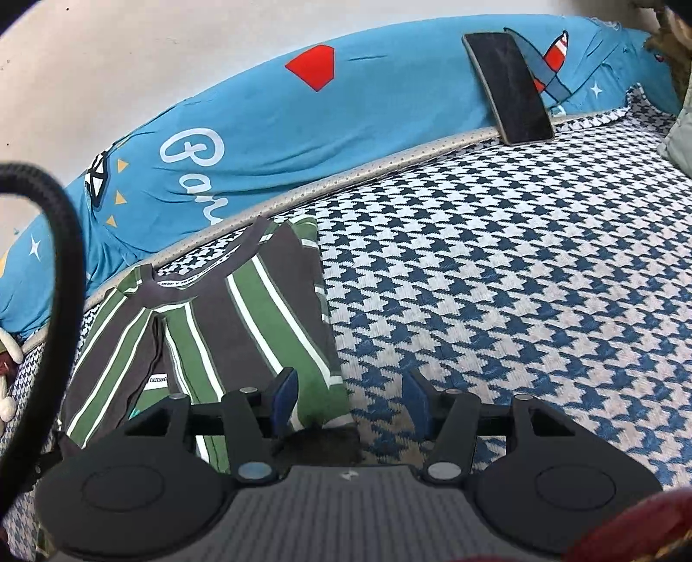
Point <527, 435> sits 6 cm from the camera.
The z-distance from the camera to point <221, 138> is 33 cm.
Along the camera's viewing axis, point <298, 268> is 25 cm out.
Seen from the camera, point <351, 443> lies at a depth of 16 cm.
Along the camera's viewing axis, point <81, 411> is 23 cm out.
